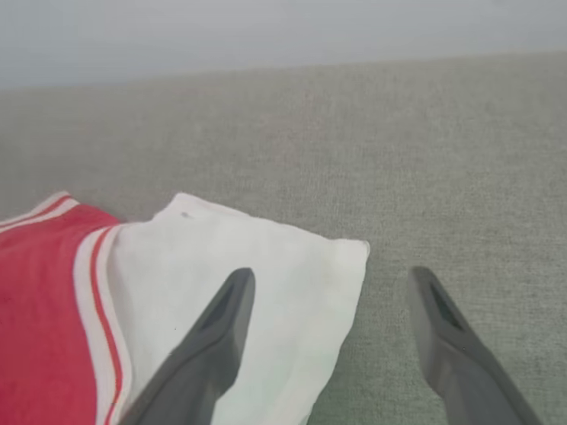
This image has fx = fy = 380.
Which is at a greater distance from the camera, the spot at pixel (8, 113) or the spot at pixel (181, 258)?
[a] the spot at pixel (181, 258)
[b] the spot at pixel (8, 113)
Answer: [b]
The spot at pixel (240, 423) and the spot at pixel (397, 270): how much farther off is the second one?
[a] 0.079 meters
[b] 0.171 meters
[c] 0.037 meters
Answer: [c]
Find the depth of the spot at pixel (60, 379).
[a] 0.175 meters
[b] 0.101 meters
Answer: [a]
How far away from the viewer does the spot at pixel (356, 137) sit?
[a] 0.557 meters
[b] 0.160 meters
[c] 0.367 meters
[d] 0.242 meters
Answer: [d]
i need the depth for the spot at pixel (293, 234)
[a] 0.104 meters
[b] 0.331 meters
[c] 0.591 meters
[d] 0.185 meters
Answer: [d]
